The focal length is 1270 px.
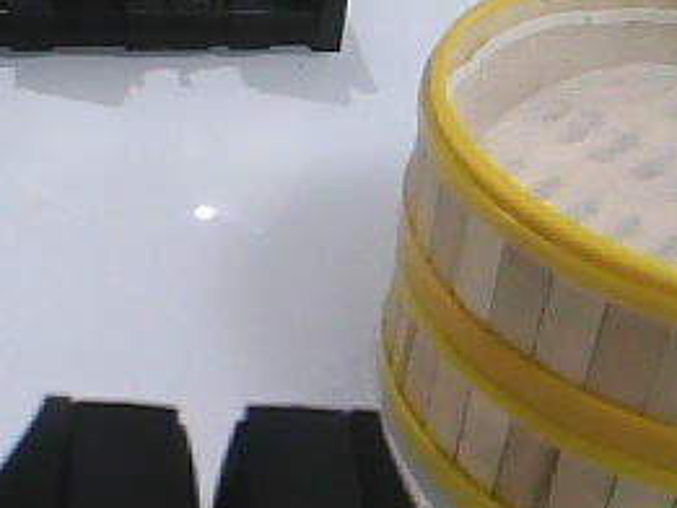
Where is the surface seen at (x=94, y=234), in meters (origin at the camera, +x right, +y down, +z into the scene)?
(-0.108, -0.009, 0.557)

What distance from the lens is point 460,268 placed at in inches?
16.38

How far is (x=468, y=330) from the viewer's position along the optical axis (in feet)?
1.380

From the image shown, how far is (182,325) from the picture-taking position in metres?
0.515

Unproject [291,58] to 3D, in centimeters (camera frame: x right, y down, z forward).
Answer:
(-2.6, -10.8, 70.0)

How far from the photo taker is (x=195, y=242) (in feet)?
1.838

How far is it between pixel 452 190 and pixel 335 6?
12.24 inches

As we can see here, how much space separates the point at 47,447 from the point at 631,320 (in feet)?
0.950

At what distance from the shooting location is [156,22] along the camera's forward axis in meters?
0.681

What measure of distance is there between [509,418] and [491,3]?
145 millimetres

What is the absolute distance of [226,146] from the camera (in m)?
0.625

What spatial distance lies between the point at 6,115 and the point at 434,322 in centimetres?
29.0

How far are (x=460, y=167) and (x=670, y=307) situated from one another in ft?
0.253

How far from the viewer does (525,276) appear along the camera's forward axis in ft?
1.278

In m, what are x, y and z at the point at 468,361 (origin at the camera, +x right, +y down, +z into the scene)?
(0.042, 0.035, 0.424)

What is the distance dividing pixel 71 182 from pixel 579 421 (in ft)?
0.935

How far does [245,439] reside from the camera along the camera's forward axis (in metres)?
0.106

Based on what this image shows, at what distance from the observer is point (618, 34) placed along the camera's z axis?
19.71 inches
